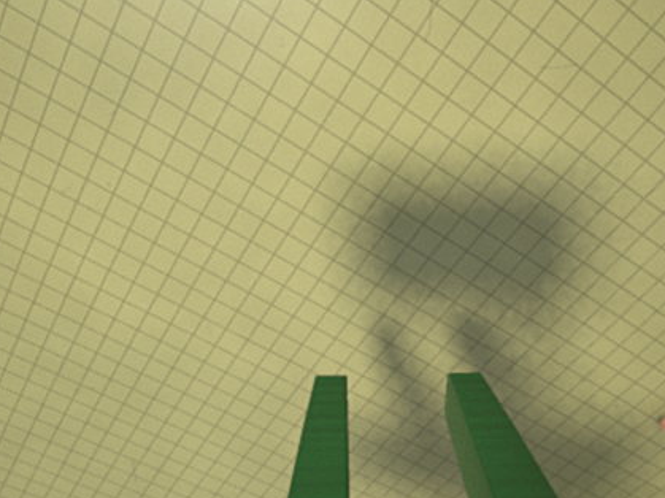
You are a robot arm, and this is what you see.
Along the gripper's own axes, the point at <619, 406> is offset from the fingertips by 0.099 m to the right, 0.062 m down and 0.057 m forward.
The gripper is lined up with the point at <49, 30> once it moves 0.094 m to the left and 0.075 m up.
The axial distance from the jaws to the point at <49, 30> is 0.056 m.
